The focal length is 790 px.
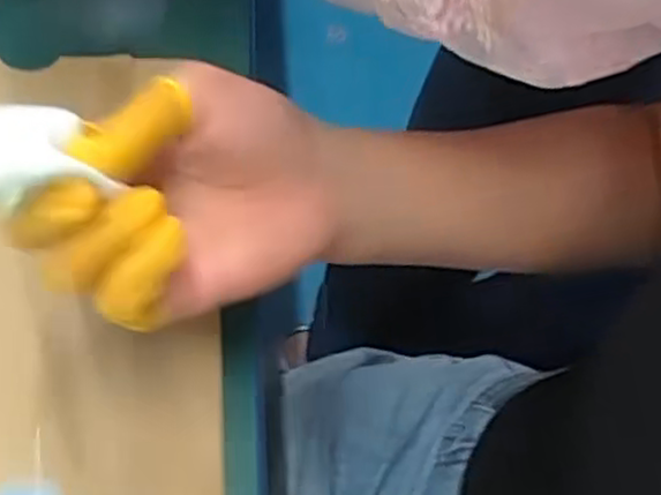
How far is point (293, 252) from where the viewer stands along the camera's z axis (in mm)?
283

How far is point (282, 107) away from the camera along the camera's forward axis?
0.916ft

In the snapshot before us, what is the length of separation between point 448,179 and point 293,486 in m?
0.22

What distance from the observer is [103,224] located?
0.23m

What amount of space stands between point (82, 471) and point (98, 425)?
0.70 inches

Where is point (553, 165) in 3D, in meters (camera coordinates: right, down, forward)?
(0.089, -0.034, 0.364)

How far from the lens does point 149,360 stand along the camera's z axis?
29.9cm

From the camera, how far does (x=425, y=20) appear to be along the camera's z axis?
25.3 cm

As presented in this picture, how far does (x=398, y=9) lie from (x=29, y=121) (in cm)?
12.0

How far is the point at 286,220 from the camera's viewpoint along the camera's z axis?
0.917 feet

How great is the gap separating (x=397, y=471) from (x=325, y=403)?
5.8 centimetres

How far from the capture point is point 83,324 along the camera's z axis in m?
0.29

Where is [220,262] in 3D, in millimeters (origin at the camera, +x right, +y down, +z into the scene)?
(-38, 5, 273)

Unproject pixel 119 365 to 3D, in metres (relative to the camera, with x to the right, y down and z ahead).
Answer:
(-0.081, 0.046, 0.294)

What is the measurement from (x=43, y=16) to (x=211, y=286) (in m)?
0.30

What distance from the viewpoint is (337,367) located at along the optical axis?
20.71 inches

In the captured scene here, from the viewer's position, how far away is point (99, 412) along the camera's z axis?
28.8 centimetres

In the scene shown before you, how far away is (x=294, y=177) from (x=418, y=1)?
0.07 metres
